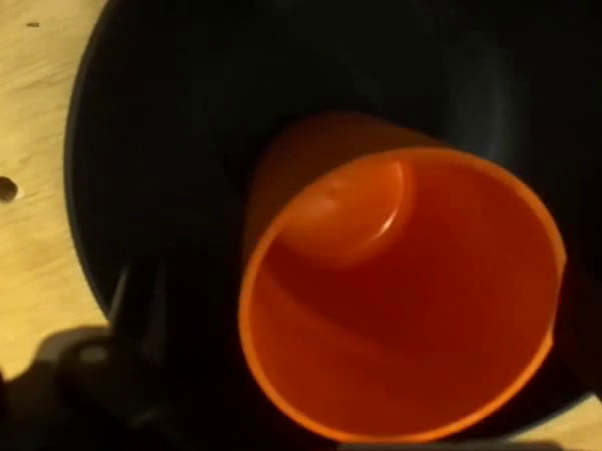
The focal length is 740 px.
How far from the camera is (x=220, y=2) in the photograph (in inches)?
8.33

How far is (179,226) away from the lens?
0.729 ft

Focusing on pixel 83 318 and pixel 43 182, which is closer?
pixel 43 182

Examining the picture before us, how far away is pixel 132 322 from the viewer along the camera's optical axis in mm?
126

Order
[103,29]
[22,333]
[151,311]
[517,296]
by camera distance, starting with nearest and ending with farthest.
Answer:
[151,311] < [103,29] < [517,296] < [22,333]

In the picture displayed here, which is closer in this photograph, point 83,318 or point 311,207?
point 311,207

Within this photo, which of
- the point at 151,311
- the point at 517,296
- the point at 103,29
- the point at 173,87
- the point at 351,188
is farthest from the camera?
the point at 351,188

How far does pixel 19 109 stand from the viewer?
0.232 meters

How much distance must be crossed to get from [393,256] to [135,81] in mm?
99

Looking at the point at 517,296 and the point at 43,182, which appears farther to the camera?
the point at 43,182

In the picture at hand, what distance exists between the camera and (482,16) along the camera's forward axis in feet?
0.742

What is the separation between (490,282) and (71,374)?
0.121 m

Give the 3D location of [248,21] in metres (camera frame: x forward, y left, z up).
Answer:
(0.221, 0.016, 0.062)

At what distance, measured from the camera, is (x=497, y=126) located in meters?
0.242

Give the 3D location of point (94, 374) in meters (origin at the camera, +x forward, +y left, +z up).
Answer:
(0.108, 0.031, -0.022)

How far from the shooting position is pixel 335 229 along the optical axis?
245 millimetres

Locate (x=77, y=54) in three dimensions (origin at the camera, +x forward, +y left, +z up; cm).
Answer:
(22.7, 7.1, 5.4)

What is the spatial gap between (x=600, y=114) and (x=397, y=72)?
2.34 inches

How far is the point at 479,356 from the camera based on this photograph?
18.8cm

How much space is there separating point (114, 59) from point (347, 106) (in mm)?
85

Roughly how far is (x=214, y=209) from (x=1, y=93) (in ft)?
0.258

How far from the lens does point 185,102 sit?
0.725 ft
